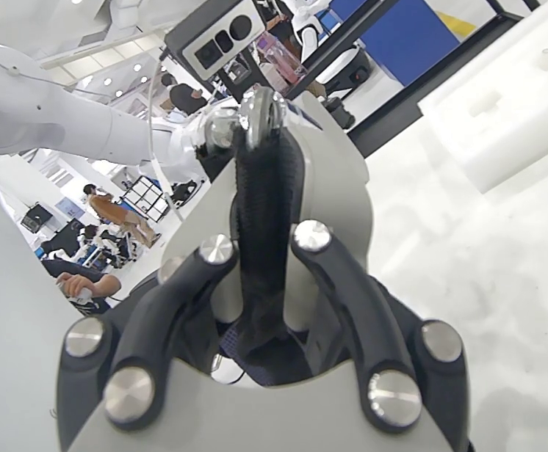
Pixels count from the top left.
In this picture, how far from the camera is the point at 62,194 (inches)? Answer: 196 in from the camera.
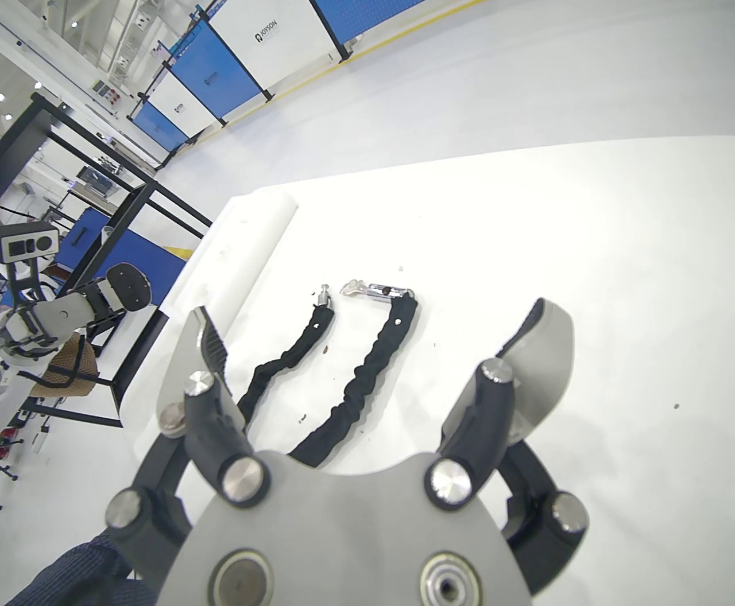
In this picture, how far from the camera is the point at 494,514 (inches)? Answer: 7 in from the camera.
